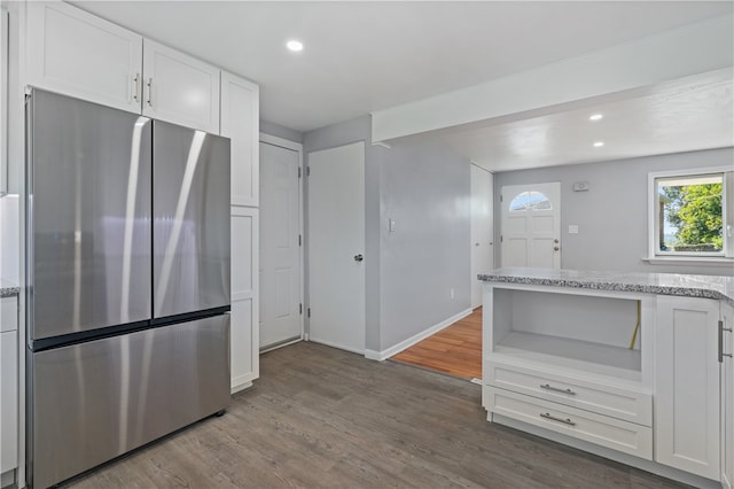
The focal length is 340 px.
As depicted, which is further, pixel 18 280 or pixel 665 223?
pixel 665 223

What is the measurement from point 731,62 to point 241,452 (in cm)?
345

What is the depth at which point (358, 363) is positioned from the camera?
10.7ft

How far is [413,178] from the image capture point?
3881mm

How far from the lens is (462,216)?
16.8ft

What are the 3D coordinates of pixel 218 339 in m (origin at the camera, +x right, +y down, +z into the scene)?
(-0.97, 0.62, 2.25)

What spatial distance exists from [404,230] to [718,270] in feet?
14.7

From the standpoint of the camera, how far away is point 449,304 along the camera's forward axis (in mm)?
4676

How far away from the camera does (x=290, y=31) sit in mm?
2018

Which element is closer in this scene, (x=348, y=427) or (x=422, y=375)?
(x=348, y=427)

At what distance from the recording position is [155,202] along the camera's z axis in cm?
194

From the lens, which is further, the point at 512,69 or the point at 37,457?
the point at 512,69

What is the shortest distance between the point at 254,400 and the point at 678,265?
19.2ft

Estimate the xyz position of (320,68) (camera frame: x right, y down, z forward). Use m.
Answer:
(-0.33, -1.25, 2.45)

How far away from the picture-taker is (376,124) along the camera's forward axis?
10.9ft

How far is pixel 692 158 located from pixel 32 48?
22.6ft

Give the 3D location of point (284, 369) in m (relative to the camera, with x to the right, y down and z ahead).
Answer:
(-0.74, 1.12, 3.11)

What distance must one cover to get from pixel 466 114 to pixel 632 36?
108cm

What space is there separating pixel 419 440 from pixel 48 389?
6.22ft

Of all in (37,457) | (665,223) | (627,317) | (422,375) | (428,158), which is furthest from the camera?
(665,223)

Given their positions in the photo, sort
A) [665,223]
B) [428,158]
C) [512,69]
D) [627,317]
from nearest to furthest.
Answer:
[627,317]
[512,69]
[428,158]
[665,223]

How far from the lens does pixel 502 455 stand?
6.22ft

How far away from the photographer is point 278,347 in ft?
12.1
